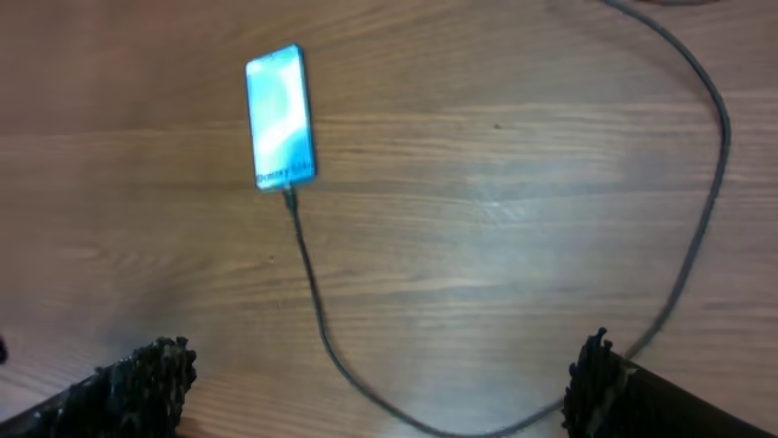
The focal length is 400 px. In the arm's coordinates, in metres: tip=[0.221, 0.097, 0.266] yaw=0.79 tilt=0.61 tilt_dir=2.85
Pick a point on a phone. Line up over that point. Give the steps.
Phone: at (278, 116)
Going straight down, the gripper lands at: (480, 285)
Offset right in the picture ≈ -0.218 m
Offset up in the picture ≈ 0.180 m
Picture right, in the arm's axes = (cos(yaw), sin(yaw)) = (cos(0.79), sin(0.79)) = (0.704, 0.710)
Picture up, in the arm's axes = (-sin(yaw), cos(yaw)) = (-0.710, 0.704)
Move = offset right × picture right + offset up × picture up = -0.218 × (0.704, 0.710) + 0.180 × (-0.710, 0.704) = (-0.281, -0.028) m
Goal = tip + move = (0.221, 0.097) + (-0.281, -0.028) = (-0.060, 0.069) m
Distance to move = √((-0.281)² + (-0.028)²) = 0.282 m
Lined up already (within 0.02 m)? 0.282 ≥ 0.02, so no
